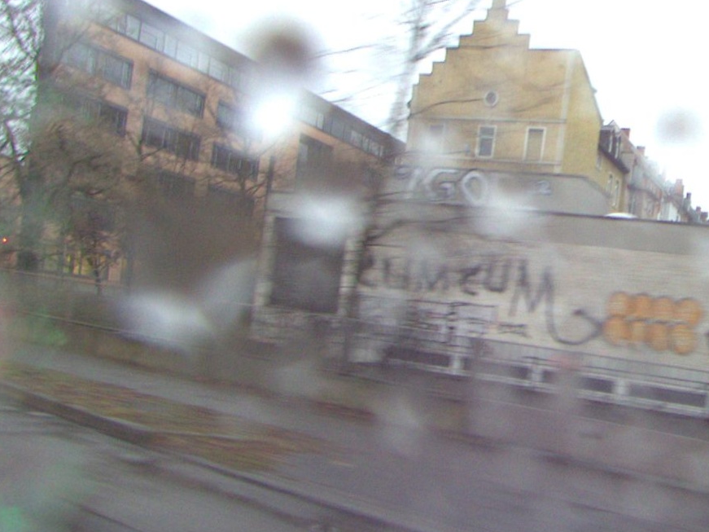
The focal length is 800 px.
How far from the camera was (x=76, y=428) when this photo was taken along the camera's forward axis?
380 inches

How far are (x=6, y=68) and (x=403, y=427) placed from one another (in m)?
16.9

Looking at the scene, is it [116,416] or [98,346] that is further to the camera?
[98,346]

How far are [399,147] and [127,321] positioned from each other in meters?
6.21

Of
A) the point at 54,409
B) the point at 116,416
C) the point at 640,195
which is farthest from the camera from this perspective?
the point at 640,195

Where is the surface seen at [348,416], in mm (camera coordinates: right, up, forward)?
(-63, -2092, 11724)

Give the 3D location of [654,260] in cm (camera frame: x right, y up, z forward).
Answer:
(846, 22, 2175)

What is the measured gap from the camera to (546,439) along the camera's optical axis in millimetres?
9911

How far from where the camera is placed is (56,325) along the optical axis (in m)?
17.6

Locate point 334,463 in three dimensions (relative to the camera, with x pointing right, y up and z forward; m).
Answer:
(-0.20, -2.01, 8.56)

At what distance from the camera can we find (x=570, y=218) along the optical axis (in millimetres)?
23278

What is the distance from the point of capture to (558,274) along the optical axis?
23285 mm

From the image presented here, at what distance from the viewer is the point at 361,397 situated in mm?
11946

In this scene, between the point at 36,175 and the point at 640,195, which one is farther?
the point at 640,195

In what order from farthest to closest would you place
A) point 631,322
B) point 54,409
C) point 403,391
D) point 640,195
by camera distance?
point 640,195
point 631,322
point 403,391
point 54,409

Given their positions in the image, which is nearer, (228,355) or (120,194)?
(228,355)

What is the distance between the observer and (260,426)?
1017cm

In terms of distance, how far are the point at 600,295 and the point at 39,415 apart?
1625cm

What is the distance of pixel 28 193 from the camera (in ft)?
88.6

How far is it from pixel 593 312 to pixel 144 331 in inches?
495

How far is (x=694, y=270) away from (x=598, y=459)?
13.6m

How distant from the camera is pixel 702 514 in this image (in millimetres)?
7269

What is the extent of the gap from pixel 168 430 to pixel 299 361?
4832 millimetres
